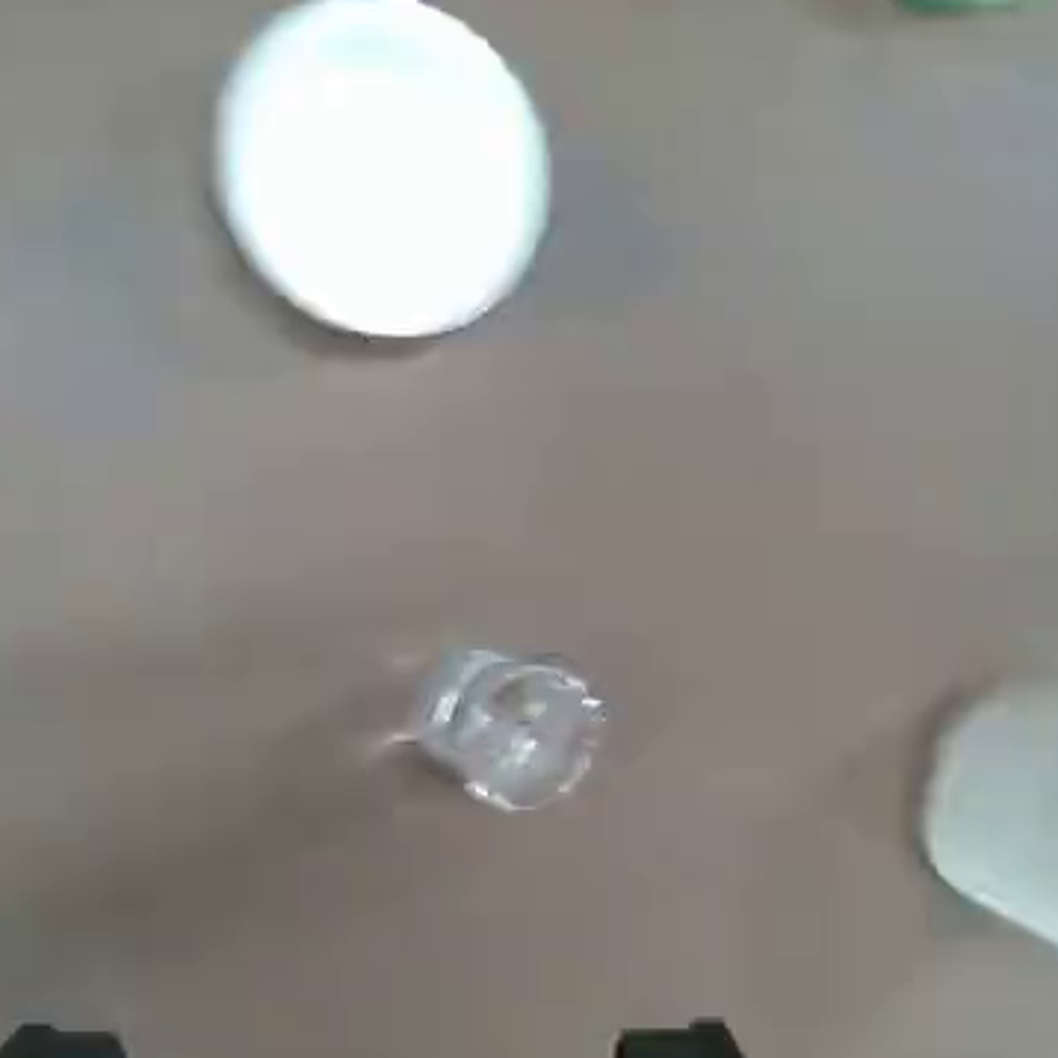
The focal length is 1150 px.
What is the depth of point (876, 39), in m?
0.535
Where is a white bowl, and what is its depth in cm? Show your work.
Pixel: (385, 169)
Endpoints: (217, 165), (548, 165)
Size in the image = 548 - 217 = 331 px
True size: about 12.9 cm
Depth = focal length * true size / size in the image = 1150 * 12.9 / 331 = 44.8 cm
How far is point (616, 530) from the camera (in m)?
0.533
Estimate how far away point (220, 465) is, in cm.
46.6
